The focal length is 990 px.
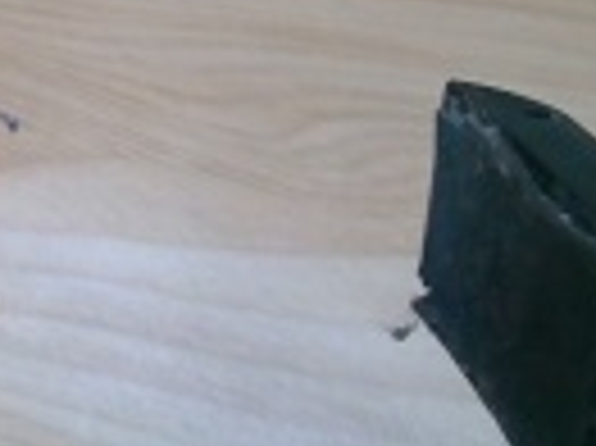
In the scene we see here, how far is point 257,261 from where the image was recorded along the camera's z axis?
211 mm

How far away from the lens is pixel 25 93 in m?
0.24

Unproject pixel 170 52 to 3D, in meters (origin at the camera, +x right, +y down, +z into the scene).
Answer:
(-0.033, -0.043, 0.248)

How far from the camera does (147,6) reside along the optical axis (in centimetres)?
25.9

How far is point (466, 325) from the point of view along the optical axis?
98 mm

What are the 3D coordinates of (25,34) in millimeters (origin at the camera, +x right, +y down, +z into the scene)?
(-73, -50, 254)

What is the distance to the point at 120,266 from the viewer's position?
0.692 feet

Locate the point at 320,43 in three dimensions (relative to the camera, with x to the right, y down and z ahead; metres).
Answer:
(0.005, -0.045, 0.249)

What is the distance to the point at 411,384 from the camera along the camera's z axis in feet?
0.64

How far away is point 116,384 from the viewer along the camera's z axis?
0.20m

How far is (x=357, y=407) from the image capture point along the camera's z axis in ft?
0.63

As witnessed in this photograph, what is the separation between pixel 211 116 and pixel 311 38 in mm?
35

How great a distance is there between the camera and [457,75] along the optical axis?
0.24 m
